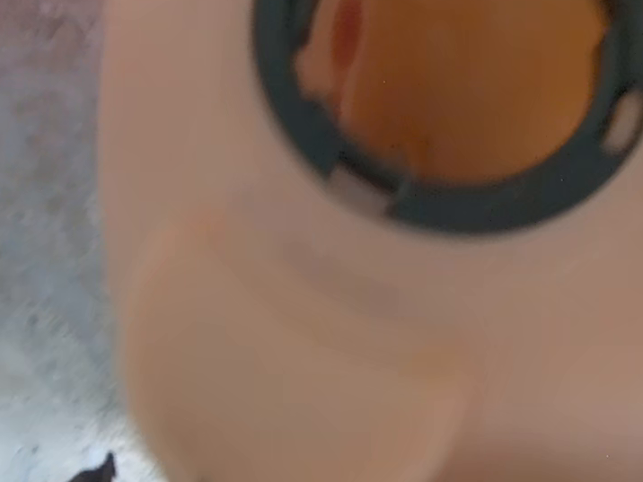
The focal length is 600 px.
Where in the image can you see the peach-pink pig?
(497, 343)

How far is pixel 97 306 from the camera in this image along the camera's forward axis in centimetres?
15.9

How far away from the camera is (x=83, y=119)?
0.16 m

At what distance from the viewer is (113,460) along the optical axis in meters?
0.16

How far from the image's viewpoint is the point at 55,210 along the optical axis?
0.521 feet

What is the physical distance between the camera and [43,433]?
6.31 inches

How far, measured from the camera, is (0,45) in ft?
0.52
